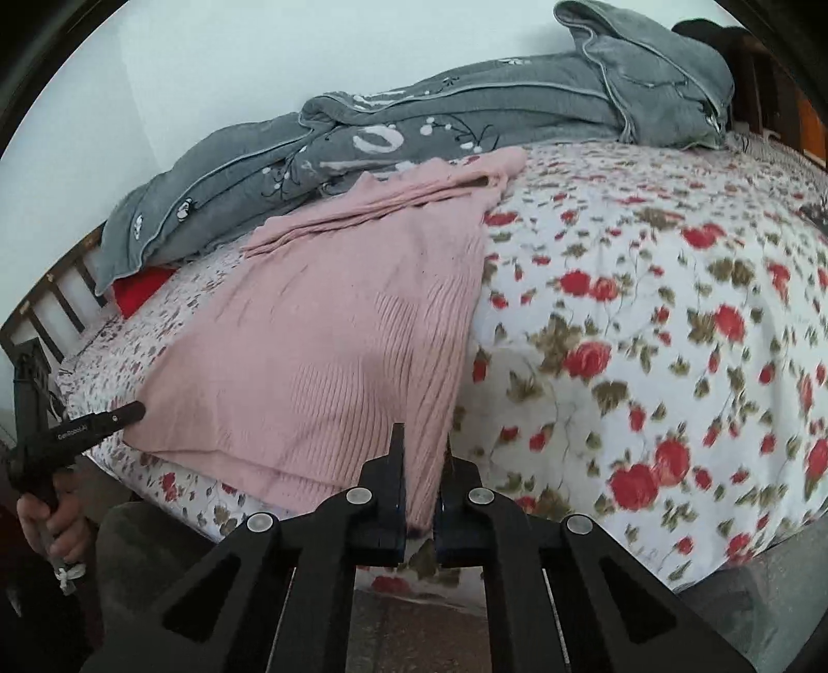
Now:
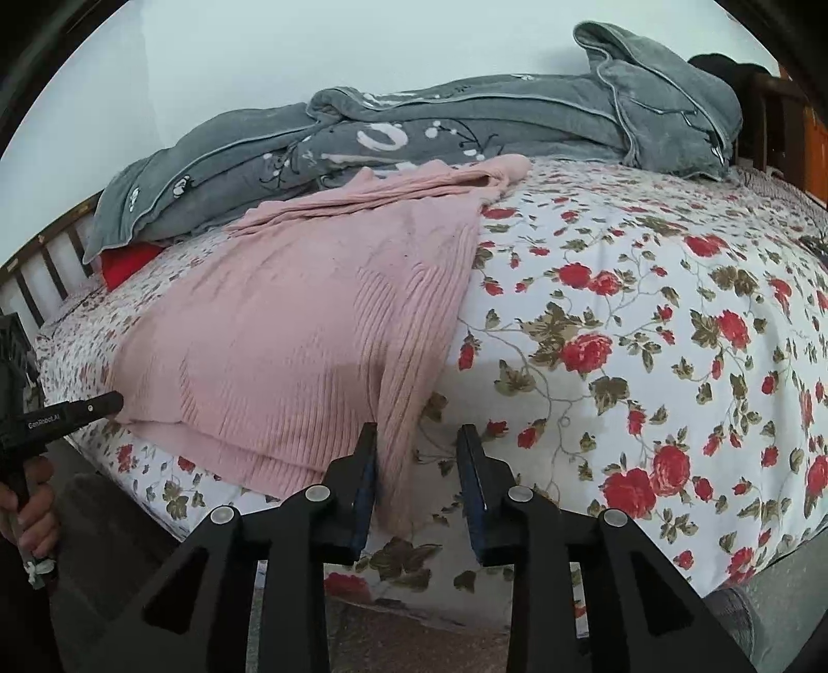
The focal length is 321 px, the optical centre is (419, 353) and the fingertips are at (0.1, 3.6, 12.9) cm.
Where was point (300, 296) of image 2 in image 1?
[321, 321]
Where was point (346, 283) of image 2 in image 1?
[364, 302]
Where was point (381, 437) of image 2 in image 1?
[409, 452]
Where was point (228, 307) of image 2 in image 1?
[254, 334]
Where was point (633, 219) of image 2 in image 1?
[630, 215]
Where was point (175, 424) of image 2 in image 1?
[212, 452]
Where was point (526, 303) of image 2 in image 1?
[531, 314]
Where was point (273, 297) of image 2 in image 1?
[296, 321]
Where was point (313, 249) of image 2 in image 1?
[328, 269]
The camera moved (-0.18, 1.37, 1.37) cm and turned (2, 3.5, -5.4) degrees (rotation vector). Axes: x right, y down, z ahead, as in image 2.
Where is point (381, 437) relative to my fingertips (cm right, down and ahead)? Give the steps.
Match in image 1: (409, 452)
Lens distortion: small
With the camera's turn undone = (409, 452) rotated by (-2, -3.5, 5.4) degrees = (379, 463)
Parallax in y = 463 - 437 = 26 px
Pixels from centre = 463 - 353 = 110 px
Depth = (focal length * move down - pixels from centre * move ahead) / parallax = (321 * 1.37 - 110 * 1.37) / 26 = (439.77 - 150.7) / 26 = 289.07 / 26 = 11.1 cm
Right of the camera = (x - centre x) * depth / focal length = (381 - 419) * 11.1 / 321 = -1.3 cm
Down from the camera = (y - centre y) * depth / focal length = (437 - 353) * 11.1 / 321 = 2.9 cm
From the fingertips = (right, down, depth) - fingertips = (-1.3, 2.9, 11.1) - (0.1, 3.6, 12.9) = (-1.4, -0.7, -1.8) cm
Between the fingers? maybe
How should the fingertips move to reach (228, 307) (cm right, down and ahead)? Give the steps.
Match in image 1: (254, 334)
Lens distortion: too large to triangulate
Depth ~ 19.3 cm
Right of the camera ~ -13.3 cm
Down from the camera ~ -3.2 cm
From the fingertips = (right, down, depth) - fingertips = (-13.3, -3.2, 19.3) - (0.1, 3.6, 12.9) = (-13.4, -6.8, 6.4) cm
Between the fingers? no
